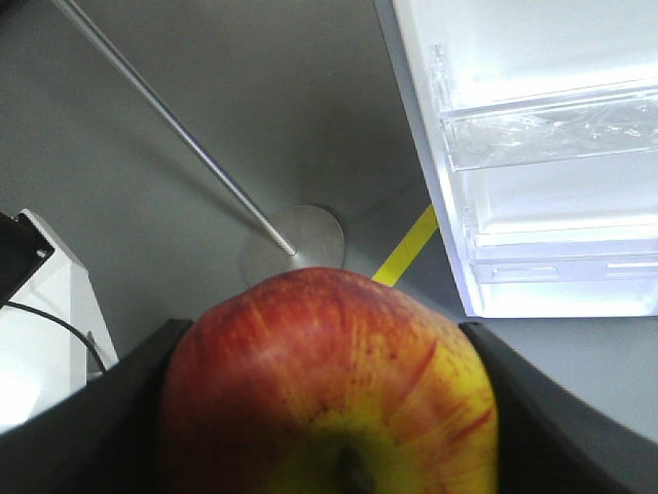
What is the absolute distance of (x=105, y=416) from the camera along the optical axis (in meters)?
0.078

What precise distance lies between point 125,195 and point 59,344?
1.221 metres

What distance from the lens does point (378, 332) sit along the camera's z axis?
90mm

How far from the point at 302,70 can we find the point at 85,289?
1.211 m

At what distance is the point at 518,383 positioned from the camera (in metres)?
0.089

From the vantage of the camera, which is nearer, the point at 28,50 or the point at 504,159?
the point at 504,159

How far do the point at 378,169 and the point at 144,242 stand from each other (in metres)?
0.744

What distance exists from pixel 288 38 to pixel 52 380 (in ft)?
4.896

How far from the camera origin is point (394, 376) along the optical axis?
0.084m

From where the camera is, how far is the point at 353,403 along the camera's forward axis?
8.6 cm

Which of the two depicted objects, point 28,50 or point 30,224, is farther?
point 28,50

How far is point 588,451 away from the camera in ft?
0.229

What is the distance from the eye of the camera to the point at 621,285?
2.528 ft

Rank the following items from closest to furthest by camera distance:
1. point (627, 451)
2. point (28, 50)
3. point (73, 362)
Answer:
point (627, 451), point (73, 362), point (28, 50)

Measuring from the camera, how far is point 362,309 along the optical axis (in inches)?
3.74

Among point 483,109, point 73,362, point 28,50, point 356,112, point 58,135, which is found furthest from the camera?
point 28,50

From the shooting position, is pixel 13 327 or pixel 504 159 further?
pixel 13 327

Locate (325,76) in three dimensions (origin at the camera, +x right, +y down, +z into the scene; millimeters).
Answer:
(-27, -504, 1578)

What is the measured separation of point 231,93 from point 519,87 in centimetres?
141.4

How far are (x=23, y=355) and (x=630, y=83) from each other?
622 millimetres

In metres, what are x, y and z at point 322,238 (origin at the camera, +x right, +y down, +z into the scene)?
(-0.029, 0.001, 1.288)

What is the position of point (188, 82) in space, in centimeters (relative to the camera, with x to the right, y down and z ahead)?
(-53.4, -57.2, 185.9)

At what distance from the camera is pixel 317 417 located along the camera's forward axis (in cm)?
8.6
